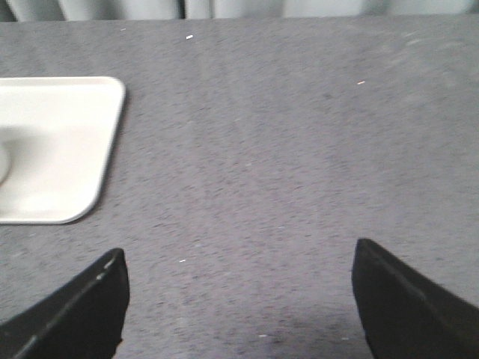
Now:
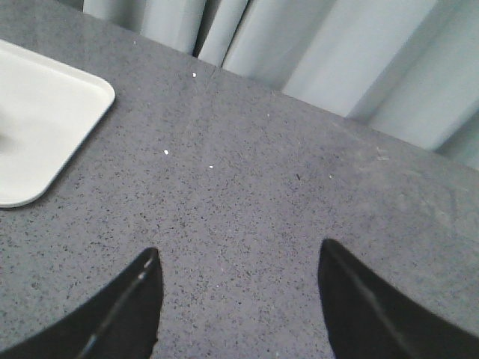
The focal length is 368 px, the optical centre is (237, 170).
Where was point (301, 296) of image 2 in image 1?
[367, 209]
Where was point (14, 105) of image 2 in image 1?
[42, 132]
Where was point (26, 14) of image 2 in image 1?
[19, 45]
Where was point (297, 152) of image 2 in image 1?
[319, 72]
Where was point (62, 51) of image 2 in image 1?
[63, 66]
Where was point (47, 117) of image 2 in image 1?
[74, 131]
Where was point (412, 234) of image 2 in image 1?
[468, 108]
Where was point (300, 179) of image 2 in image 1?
[330, 97]
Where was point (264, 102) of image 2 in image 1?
[268, 34]
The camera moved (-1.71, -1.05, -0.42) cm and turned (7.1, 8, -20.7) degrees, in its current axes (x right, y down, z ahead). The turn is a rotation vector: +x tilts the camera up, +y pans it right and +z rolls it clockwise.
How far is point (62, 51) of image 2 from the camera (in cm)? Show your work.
Match in image 1: (63, 66)
Lens distortion: small
Without the rotation = (63, 66) rotated by (-7.1, -8, 20.7) degrees = (48, 42)
Shift in x = 48 - 62 = -14 px
Pixels from centre = 48 - 237 = -189 px
Depth = (focal length * move right - pixels from centre * move ahead) / shift = (368 * (-1.71) - (-189) * (-0.42)) / (-14) = (-629.28 - 79.38) / (-14) = -708.66 / (-14) = 50.6 cm
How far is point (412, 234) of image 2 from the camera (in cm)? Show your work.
Match in image 1: (468, 108)
Lens distortion: small
Without the rotation = (468, 108) rotated by (-7.1, -8, 20.7) degrees = (401, 226)
Shift in x = 401 - 412 = -11 px
Pixels from centre = 401 - 237 = 164 px
Depth = (focal length * move right - pixels from centre * move ahead) / shift = (368 * (-1.71) - 164 * (-0.42)) / (-11) = (-629.28 - (-68.88)) / (-11) = -560.4 / (-11) = 50.9 cm
